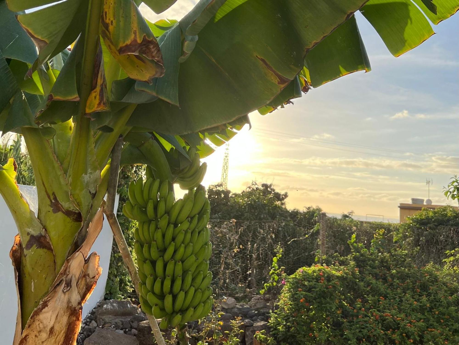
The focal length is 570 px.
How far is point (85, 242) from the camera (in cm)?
260.5
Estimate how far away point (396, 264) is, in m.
4.617
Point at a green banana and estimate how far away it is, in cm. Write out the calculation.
Pixel: (192, 178)
Edges: (180, 187), (206, 168)
Apparent size = √((206 - 180)² + (187 - 168)²) = 32 px
True size ≈ 16.4 cm
Distance = focal length × true size / apparent size = 570 × 16.4 / 32 = 292.1 cm
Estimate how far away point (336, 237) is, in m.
6.285
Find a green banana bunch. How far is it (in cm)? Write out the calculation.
Pixel: (172, 247)
Edges: (179, 326), (188, 151)
Apparent size = √((188 - 179)² + (326 - 151)²) = 175 px
True size ≈ 84.3 cm
Distance = focal length × true size / apparent size = 570 × 84.3 / 175 = 274.6 cm
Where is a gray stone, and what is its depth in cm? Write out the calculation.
Pixel: (115, 312)
Edges: (95, 315), (138, 308)
Apparent size = √((138 - 95)² + (315 - 308)²) = 44 px
True size ≈ 36.4 cm
Distance = focal length × true size / apparent size = 570 × 36.4 / 44 = 471.5 cm
